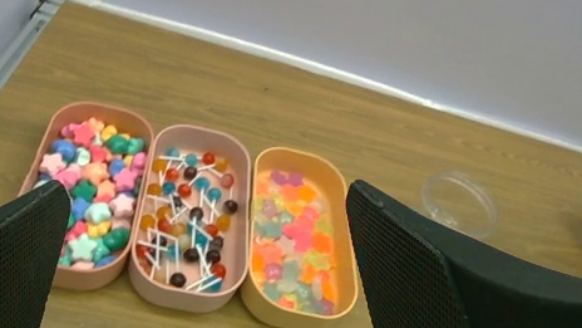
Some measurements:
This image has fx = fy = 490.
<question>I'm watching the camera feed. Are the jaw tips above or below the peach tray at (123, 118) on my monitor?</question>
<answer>Below.</answer>
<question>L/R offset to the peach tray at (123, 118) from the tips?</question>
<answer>10.2 cm left.</answer>
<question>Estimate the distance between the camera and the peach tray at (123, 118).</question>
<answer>52.6 cm.</answer>
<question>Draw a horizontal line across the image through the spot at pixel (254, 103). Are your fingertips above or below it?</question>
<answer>Below.</answer>
